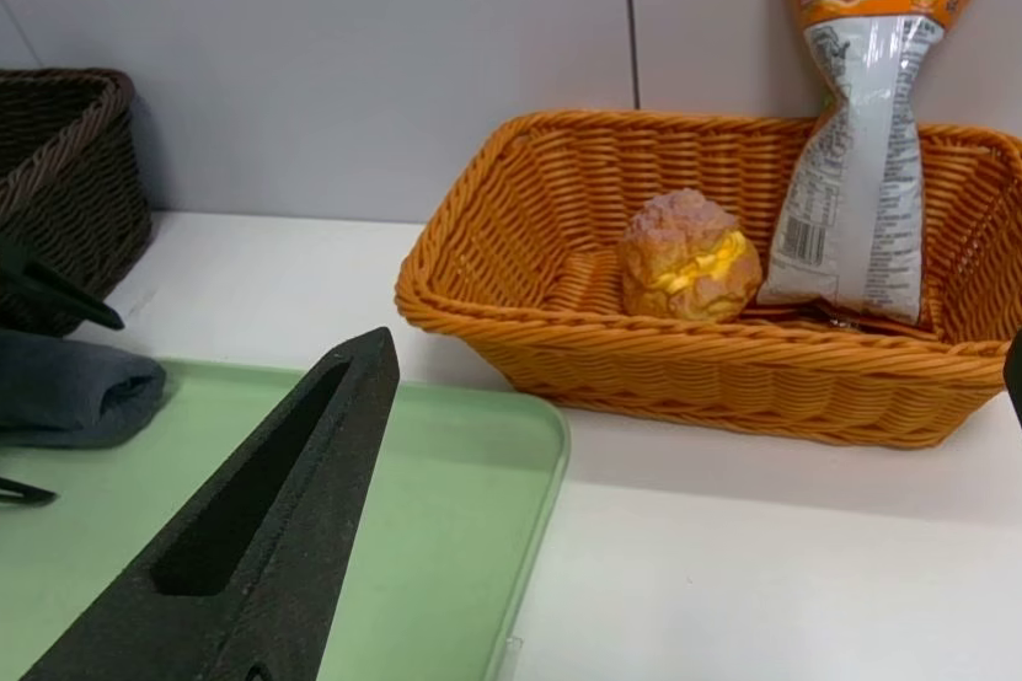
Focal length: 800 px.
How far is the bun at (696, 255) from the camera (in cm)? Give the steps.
Actual size: about 7.5 cm
Endpoints: (617, 255), (758, 255)
Apparent size = 758 - 617 = 141 px
Depth = focal length * actual size / apparent size = 800 * 7.5 / 141 = 42.6 cm
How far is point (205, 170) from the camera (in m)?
0.567
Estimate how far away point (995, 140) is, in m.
0.420
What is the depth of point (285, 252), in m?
0.551
